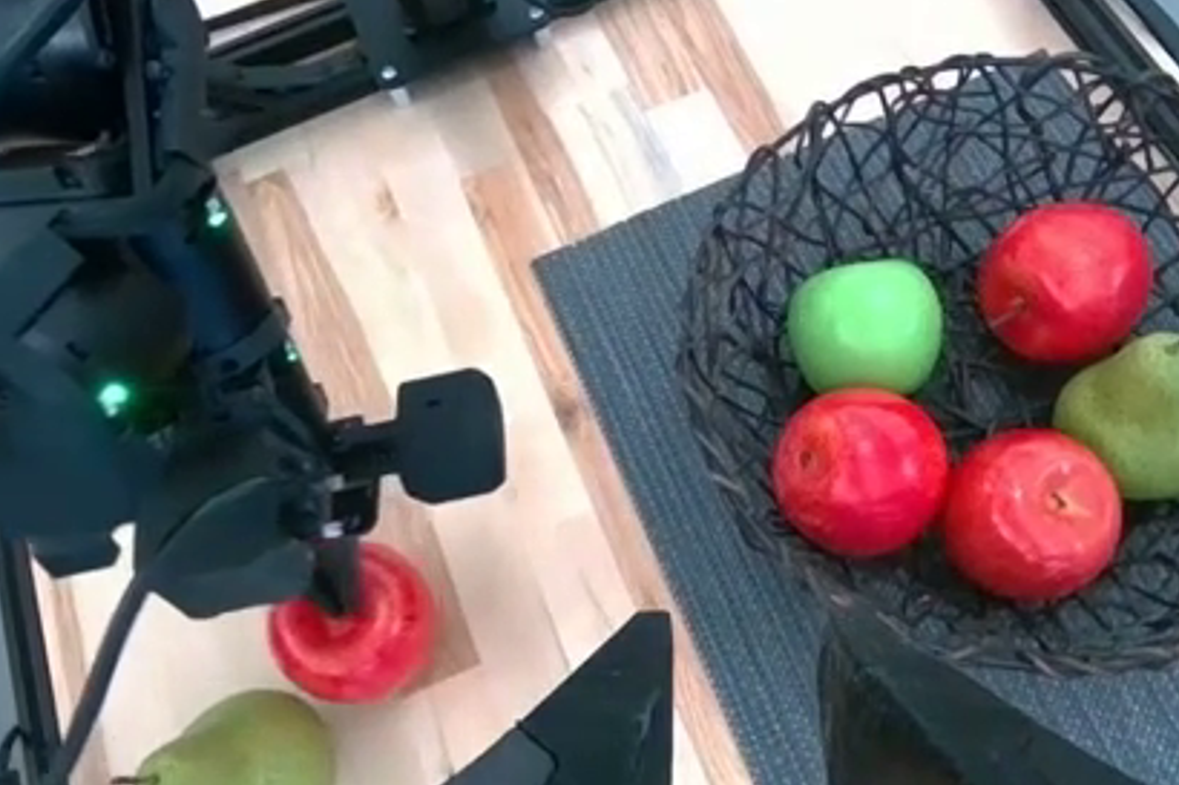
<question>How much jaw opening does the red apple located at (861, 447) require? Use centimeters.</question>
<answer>I'd put it at 8.0 centimeters.</answer>
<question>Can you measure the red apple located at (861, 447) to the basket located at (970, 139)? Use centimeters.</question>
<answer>About 23.0 centimeters.</answer>
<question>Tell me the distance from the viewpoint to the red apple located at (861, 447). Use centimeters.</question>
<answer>That's 43.1 centimeters.</answer>
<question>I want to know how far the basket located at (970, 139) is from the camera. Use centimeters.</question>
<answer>Approximately 53.9 centimeters.</answer>
